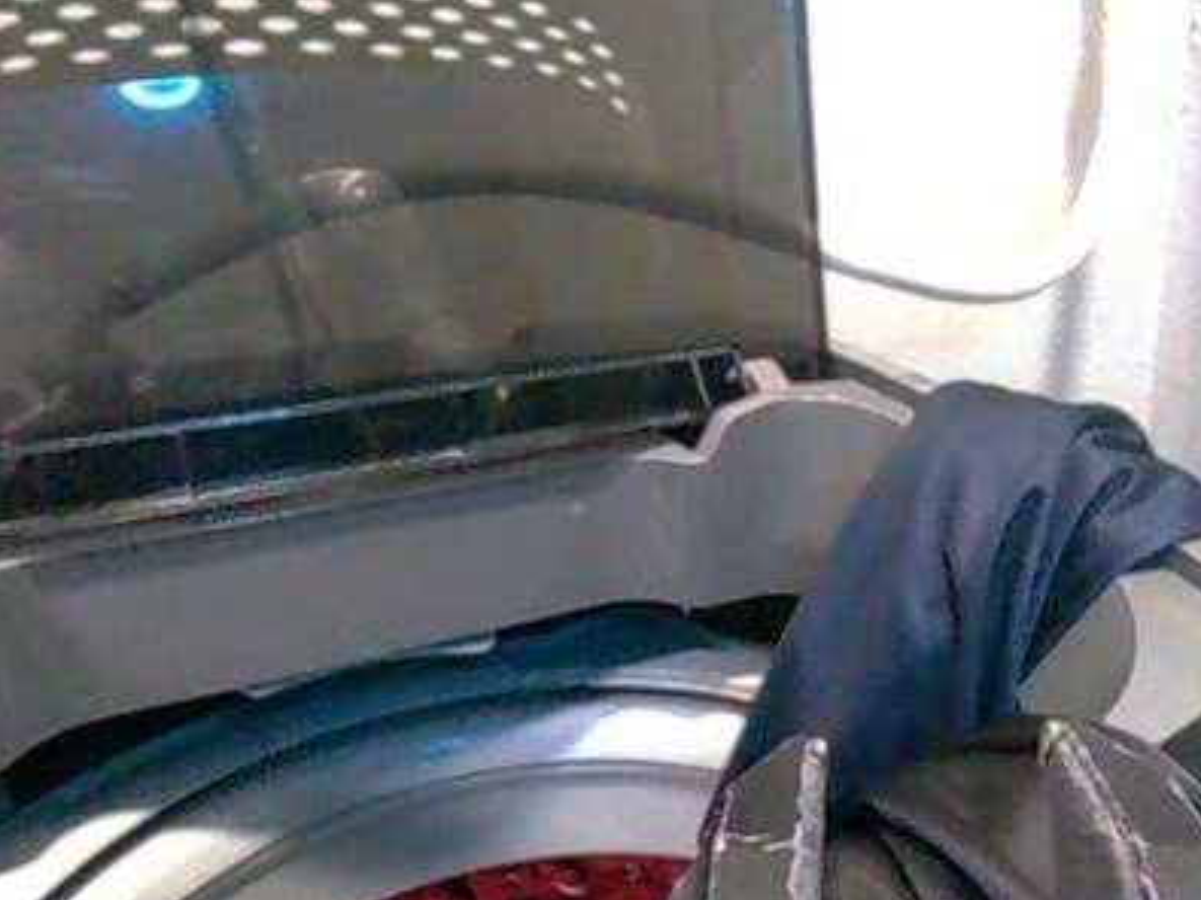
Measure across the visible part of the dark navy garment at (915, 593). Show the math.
Real size ≈ 16.9 cm
Endpoints: (755, 708), (1142, 433)
Size in pixels = √((1142 - 755)² + (708 - 433)²) = 475 px
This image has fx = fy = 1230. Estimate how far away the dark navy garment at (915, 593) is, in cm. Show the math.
Depth = focal length · real size / size in pixels = 1230 · 16.9 / 475 = 43.8 cm
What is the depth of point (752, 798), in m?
0.098
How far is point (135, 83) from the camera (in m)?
0.411
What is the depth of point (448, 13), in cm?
44.3
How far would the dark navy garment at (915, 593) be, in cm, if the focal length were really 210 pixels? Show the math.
Depth = focal length · real size / size in pixels = 210 · 16.9 / 475 = 7.5 cm
